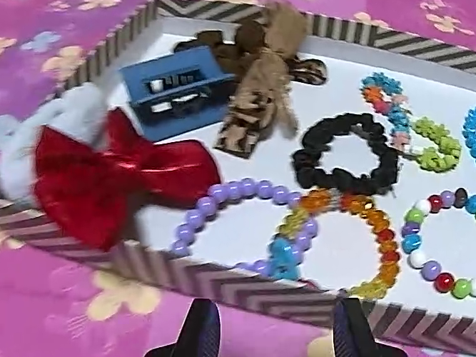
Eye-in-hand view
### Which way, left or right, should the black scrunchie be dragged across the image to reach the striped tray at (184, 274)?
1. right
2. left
2

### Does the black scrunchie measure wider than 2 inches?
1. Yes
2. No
1

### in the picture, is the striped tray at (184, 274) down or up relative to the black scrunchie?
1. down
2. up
1

